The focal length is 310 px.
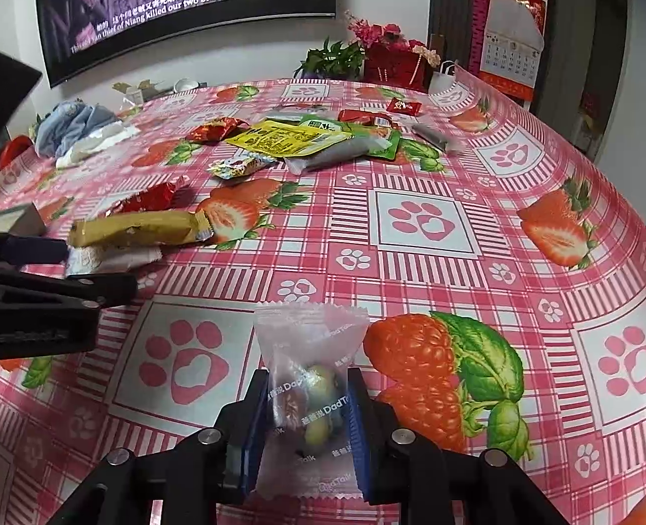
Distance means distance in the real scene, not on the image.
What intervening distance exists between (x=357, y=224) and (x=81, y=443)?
206 mm

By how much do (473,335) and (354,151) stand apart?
7.52 inches

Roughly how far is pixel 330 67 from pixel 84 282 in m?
1.33

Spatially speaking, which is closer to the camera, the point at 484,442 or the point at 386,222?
the point at 484,442

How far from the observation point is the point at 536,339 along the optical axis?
0.450ft

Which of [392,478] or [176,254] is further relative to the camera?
[176,254]

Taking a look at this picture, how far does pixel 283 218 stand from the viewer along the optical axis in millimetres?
206

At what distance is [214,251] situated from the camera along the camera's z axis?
18.4 centimetres

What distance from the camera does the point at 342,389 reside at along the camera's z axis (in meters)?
0.10

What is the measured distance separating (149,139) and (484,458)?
46.1 centimetres

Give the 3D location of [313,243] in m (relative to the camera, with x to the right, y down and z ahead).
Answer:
(-0.006, -0.012, 0.189)

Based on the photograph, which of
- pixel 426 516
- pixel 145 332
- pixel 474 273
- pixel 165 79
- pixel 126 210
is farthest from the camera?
pixel 165 79

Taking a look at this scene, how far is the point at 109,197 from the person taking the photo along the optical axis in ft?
0.80

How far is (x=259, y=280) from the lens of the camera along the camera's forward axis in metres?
0.17

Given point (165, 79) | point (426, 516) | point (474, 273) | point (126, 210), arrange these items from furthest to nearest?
point (165, 79) > point (126, 210) > point (474, 273) > point (426, 516)

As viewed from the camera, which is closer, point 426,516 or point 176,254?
point 426,516

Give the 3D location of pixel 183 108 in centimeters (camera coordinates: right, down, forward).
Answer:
(-24.0, -28.2, 45.8)

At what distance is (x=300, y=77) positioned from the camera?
126.3 cm

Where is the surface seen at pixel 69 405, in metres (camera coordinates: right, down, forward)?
(-0.130, 0.068, 0.104)

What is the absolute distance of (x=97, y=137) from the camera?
0.36 metres

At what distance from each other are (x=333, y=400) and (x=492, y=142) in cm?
35.0

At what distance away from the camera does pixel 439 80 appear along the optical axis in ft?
3.96

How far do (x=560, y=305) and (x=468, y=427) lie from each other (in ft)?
0.36
